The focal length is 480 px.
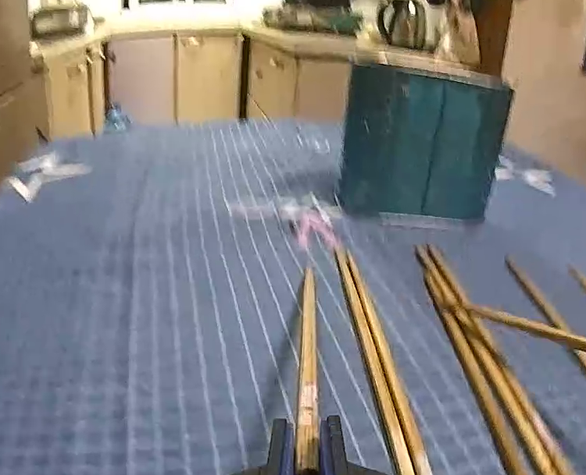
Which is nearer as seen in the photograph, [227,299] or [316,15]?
[227,299]

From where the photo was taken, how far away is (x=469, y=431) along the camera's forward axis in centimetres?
21.1

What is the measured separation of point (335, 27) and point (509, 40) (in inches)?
34.66

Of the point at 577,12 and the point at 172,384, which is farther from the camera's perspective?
the point at 577,12

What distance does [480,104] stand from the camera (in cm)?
37.8

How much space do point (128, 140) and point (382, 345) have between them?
19.65 inches

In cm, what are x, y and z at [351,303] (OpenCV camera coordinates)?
(3.7, 4.2, 30.1)

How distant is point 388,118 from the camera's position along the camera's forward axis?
389 mm

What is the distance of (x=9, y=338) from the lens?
253 mm

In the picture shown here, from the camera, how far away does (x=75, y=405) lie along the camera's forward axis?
0.21 m

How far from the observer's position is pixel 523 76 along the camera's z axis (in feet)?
4.50

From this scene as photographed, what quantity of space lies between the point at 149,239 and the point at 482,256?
0.27m

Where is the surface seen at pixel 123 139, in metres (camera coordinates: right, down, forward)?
(-0.234, -0.143, 0.634)

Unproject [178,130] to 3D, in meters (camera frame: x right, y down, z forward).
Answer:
(-0.163, -0.157, 0.669)

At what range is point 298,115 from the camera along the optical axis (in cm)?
160.2

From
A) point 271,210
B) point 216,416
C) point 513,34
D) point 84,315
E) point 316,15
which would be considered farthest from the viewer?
point 316,15

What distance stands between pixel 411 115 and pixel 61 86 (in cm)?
150.2

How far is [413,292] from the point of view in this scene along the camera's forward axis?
1.056 feet

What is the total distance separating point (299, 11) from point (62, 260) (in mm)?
1940

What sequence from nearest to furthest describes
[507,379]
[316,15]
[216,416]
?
[216,416], [507,379], [316,15]

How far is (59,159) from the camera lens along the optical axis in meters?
0.56

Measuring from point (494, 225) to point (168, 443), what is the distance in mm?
369

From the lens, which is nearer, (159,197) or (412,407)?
(412,407)
